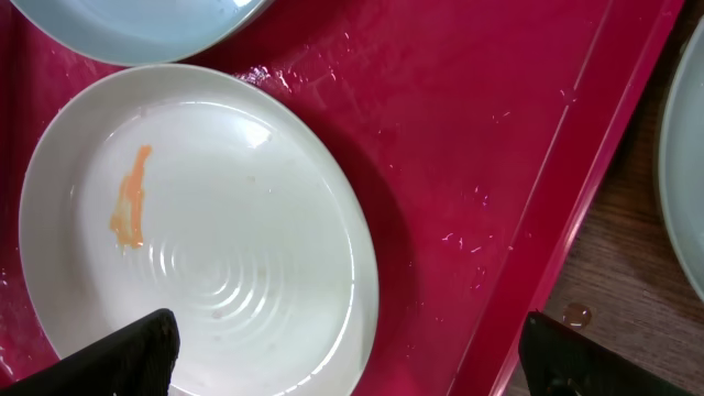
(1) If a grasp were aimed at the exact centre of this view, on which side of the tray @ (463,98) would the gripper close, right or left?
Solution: Left.
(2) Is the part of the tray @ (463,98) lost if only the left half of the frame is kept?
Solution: Yes.
